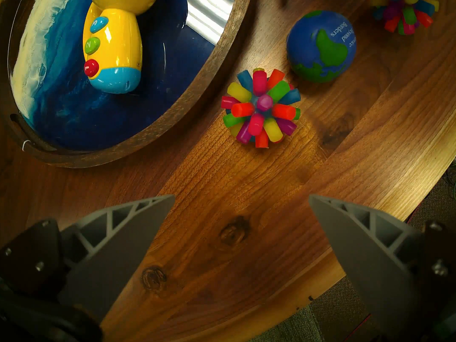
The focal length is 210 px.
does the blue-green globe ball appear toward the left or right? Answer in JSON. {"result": "right"}
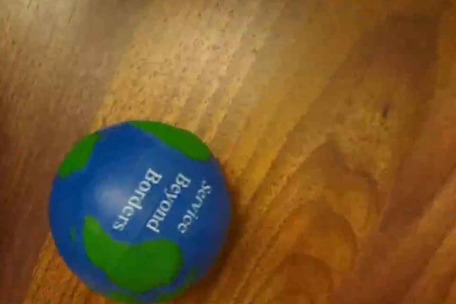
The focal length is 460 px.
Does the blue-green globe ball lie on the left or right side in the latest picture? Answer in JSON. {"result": "left"}
